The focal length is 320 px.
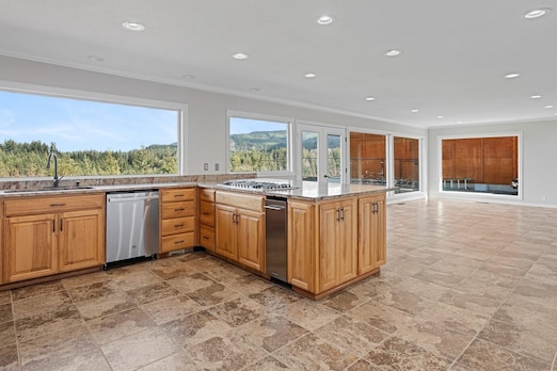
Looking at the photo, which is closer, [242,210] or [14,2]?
[14,2]

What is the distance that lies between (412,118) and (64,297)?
336 inches

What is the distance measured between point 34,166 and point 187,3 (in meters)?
2.76

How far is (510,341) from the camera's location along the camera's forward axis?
2.30m

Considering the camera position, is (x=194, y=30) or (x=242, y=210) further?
(x=242, y=210)

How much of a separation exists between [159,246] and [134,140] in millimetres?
1554

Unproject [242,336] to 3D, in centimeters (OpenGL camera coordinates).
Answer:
(-26, -106, -230)

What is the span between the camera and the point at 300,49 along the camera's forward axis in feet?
11.2

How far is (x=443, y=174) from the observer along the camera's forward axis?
36.1 feet

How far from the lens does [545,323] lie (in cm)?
256

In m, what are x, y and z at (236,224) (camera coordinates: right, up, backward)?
(-0.49, -0.44, -3.71)

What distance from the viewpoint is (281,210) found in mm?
3130

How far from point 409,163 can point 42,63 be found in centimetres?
962

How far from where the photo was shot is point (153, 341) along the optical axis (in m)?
2.21

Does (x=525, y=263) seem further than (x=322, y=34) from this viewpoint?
Yes

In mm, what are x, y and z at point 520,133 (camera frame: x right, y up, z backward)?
(6609, 1431, -9145)

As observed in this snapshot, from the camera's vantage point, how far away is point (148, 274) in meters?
3.51

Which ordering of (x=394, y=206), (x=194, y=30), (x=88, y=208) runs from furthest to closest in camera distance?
(x=394, y=206) → (x=88, y=208) → (x=194, y=30)

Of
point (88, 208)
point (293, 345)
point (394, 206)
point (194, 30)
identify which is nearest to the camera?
point (293, 345)

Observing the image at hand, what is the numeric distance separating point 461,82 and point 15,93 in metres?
5.83

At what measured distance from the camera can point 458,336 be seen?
7.71 ft

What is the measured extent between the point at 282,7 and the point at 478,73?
10.4 ft

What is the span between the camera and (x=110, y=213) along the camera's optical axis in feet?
11.8
